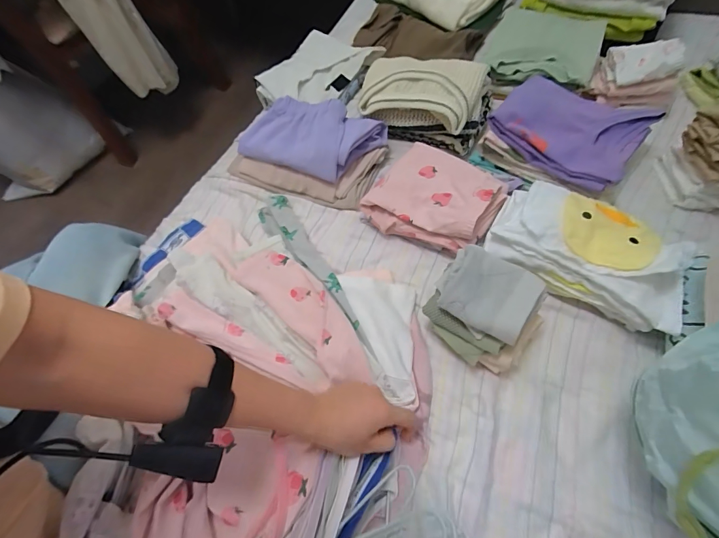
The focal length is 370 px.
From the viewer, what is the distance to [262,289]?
1.659 feet

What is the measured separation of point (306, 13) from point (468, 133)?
953 millimetres

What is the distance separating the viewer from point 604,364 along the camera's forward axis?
0.465 meters

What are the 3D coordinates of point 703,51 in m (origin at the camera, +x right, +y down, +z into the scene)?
(0.667, -0.421, 0.712)

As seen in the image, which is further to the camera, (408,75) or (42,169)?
(42,169)

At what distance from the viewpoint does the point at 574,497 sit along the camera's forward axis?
394mm

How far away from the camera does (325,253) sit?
0.568 metres

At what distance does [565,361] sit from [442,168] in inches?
12.82

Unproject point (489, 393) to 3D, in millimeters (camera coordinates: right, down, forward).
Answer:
(159, 153, 450)

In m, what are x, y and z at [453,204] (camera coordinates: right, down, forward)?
(0.138, -0.094, 0.539)

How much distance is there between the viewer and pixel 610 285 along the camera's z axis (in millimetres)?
437

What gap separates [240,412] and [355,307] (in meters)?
0.210

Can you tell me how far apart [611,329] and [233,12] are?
1538 millimetres

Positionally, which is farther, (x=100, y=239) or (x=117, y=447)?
(x=100, y=239)

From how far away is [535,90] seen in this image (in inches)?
23.39

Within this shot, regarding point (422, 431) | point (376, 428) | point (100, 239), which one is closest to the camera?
point (376, 428)

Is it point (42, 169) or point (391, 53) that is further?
point (42, 169)

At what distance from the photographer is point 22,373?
0.772 feet

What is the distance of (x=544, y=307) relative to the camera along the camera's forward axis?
0.497 meters

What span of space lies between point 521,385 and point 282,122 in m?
0.558

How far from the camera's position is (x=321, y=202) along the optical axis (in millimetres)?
613

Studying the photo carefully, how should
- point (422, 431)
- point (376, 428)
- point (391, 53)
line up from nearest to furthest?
point (376, 428) → point (422, 431) → point (391, 53)

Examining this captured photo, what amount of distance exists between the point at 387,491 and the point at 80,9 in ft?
4.510
